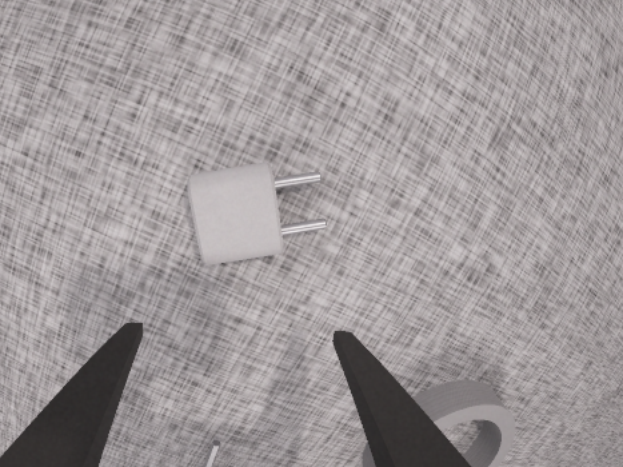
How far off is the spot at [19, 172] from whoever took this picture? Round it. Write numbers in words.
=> Thirteen centimetres
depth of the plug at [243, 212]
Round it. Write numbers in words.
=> Fourteen centimetres
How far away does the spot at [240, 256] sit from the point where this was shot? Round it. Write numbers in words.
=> Fifteen centimetres
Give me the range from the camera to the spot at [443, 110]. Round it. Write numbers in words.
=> Sixteen centimetres
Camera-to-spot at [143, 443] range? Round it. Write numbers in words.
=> Eighteen centimetres
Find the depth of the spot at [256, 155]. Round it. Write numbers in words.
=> Fifteen centimetres
